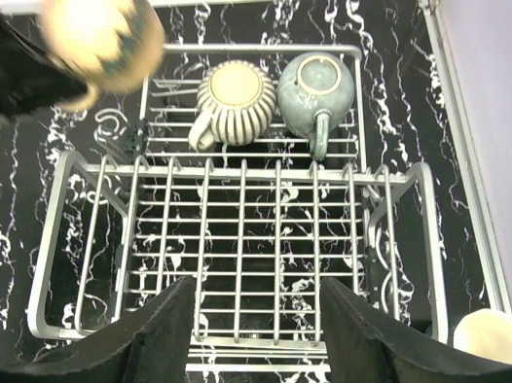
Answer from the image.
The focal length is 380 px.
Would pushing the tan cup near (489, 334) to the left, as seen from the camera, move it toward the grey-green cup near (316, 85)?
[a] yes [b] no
[a] yes
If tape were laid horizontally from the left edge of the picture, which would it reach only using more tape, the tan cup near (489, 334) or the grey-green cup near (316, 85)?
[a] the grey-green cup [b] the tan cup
[b] the tan cup
